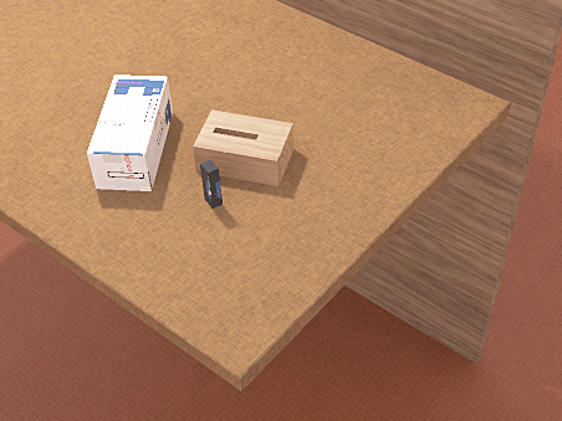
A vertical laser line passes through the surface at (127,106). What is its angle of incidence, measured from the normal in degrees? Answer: 0
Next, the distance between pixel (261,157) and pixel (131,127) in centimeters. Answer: 18.2
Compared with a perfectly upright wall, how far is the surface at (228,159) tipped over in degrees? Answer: 1
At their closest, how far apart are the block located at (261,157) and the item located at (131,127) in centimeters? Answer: 5.4
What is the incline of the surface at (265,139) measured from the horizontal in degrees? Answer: 0
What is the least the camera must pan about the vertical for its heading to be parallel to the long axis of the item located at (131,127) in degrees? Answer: 7
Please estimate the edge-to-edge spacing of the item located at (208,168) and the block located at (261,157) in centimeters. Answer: 3.7
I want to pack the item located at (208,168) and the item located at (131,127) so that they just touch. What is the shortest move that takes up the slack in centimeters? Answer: 7.5
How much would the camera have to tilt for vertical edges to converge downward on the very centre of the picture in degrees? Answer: 44
